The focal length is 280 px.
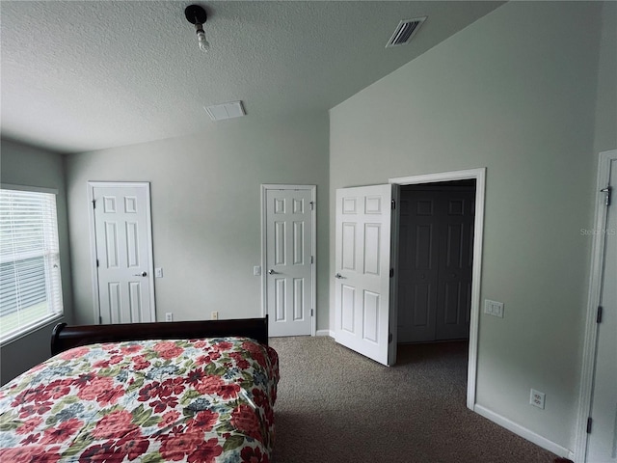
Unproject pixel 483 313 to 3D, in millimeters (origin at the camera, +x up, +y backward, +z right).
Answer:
(-682, -2293, 1447)

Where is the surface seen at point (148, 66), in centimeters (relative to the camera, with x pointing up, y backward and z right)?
(120, -201, -115)

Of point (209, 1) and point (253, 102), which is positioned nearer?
point (209, 1)

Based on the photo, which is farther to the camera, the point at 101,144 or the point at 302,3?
the point at 101,144

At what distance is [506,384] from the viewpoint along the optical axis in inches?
85.9

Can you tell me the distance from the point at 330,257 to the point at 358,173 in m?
1.20

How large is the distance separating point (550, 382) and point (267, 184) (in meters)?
3.33

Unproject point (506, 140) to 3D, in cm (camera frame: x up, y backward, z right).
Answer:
(69, -210, 150)

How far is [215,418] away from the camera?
1290 millimetres

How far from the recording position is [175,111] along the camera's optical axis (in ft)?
9.35

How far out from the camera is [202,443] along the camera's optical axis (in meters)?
1.14

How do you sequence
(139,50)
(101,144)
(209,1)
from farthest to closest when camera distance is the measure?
(101,144) > (139,50) > (209,1)

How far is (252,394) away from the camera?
1492 millimetres

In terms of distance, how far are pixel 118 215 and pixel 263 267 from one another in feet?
6.47

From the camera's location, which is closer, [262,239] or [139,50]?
[139,50]

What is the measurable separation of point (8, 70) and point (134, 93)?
74cm

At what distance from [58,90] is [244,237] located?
2254mm

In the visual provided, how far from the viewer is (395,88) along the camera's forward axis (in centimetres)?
290

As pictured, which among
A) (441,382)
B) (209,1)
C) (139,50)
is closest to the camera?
(209,1)

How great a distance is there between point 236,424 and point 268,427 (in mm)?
295

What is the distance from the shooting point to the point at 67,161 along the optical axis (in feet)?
11.4

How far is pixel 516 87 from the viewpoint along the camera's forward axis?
6.67 ft

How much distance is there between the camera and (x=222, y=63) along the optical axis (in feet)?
7.02
